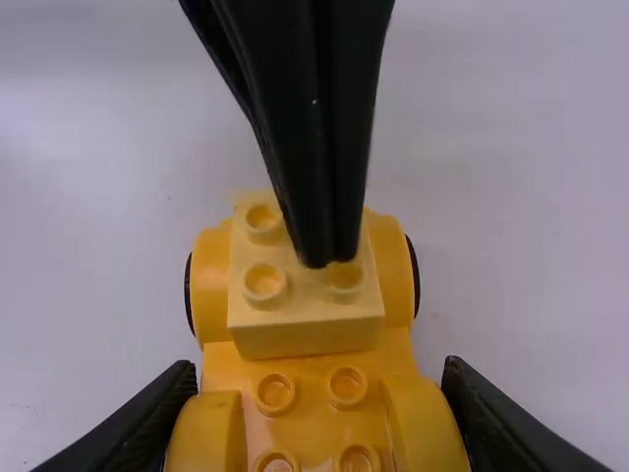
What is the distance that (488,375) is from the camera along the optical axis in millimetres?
107

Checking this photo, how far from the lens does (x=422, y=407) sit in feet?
0.25

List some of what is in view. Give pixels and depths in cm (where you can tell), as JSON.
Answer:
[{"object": "pale yellow block", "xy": [306, 333], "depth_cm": 8.2}, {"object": "wheels", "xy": [416, 280]}]

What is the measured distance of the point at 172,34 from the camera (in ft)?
0.79

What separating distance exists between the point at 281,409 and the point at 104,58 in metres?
0.24

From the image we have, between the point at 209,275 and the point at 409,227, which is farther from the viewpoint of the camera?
the point at 409,227

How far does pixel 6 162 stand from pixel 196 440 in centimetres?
17.4

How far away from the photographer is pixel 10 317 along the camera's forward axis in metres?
0.13

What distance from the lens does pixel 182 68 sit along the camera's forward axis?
21.5cm

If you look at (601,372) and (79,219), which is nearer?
(601,372)

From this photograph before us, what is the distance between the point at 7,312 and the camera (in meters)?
0.13

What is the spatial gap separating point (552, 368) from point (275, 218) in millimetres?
88

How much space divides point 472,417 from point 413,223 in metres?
0.08

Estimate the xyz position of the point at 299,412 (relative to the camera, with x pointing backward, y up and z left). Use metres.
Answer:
(-0.083, -0.037, 0.004)

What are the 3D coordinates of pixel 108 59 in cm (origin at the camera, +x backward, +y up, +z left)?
(-22.5, 10.7, 12.2)

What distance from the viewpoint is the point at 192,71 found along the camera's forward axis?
212mm

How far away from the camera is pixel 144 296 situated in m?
0.13

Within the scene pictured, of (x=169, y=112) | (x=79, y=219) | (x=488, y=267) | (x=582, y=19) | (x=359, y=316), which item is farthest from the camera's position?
(x=582, y=19)
